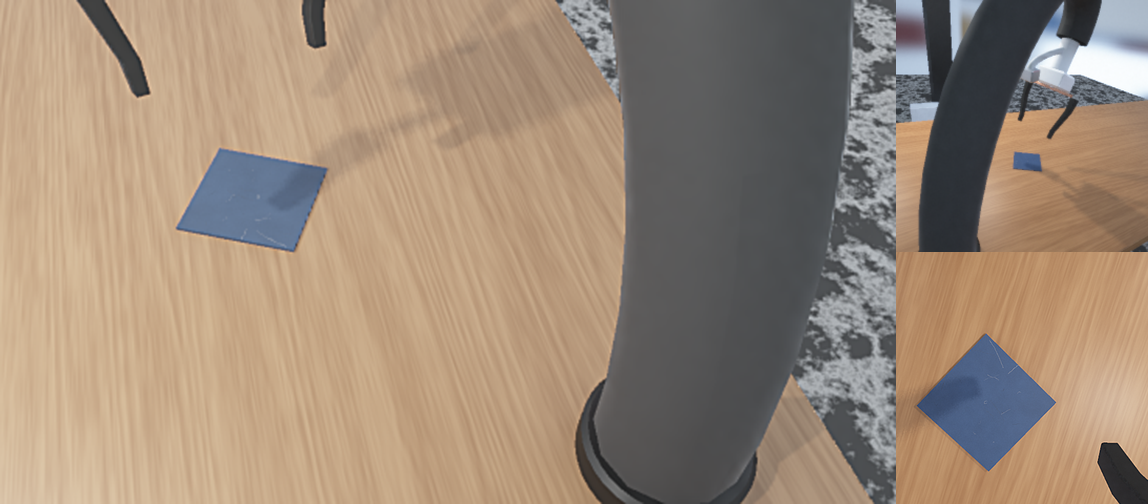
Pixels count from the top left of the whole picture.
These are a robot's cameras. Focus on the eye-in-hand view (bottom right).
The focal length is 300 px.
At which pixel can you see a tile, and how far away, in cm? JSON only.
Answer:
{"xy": [986, 403], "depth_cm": 22.6}

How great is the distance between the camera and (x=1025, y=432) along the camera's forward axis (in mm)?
232

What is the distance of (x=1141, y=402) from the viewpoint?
24.4 cm

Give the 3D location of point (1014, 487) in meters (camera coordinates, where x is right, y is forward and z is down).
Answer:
(-0.006, 0.237, 0.086)

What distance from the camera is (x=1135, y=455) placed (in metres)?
0.247

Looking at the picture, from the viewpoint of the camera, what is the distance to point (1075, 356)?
0.234m

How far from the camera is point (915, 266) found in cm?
21.4

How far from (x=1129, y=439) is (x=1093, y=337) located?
0.280 ft

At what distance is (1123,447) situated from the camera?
0.804 feet

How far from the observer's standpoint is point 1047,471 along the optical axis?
0.784ft

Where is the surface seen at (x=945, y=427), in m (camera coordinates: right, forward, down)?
(-0.058, 0.224, 0.037)

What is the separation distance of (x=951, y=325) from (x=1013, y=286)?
54mm

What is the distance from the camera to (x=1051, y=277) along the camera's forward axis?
0.227 m

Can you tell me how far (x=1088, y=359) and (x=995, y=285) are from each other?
0.292 ft

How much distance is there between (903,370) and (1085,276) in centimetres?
15.2
